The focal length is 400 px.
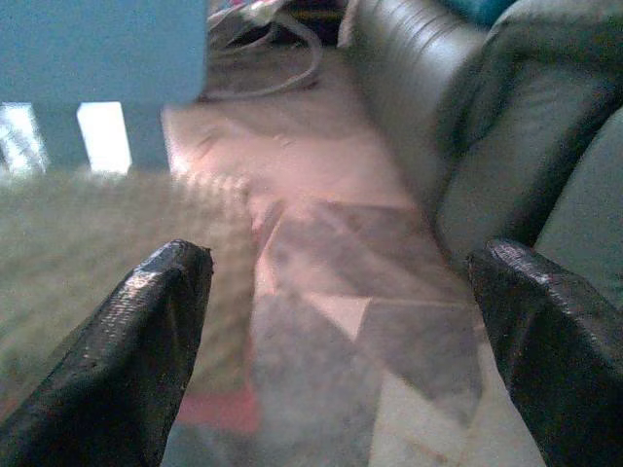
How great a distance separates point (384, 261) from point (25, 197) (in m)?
0.67

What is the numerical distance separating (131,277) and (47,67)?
1.378ft

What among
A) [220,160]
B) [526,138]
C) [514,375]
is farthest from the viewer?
[220,160]

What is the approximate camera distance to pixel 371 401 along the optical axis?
66.0 centimetres

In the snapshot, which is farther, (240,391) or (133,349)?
(240,391)

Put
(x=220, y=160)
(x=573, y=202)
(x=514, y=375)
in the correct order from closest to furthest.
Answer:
(x=514, y=375)
(x=573, y=202)
(x=220, y=160)

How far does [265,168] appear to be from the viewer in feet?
3.60

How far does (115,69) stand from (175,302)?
1.316 ft

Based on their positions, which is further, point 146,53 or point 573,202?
point 573,202

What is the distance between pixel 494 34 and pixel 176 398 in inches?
26.50

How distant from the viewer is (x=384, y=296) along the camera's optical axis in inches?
32.03

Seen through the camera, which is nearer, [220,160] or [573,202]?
[573,202]

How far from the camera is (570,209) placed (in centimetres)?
50.8

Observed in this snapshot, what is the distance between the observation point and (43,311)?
284 millimetres

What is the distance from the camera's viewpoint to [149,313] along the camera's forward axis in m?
0.07

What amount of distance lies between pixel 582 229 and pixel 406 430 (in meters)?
0.40

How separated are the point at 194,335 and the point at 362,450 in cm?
61.6

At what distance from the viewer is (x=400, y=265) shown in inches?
34.29

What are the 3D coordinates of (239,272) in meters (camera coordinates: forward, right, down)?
(0.335, -0.061, 0.038)

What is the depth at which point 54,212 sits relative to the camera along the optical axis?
34.9 cm

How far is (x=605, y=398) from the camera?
0.06 metres

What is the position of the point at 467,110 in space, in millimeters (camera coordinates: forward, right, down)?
(683, 272, -206)

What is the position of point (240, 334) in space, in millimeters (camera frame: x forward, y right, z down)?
(305, -54, 82)
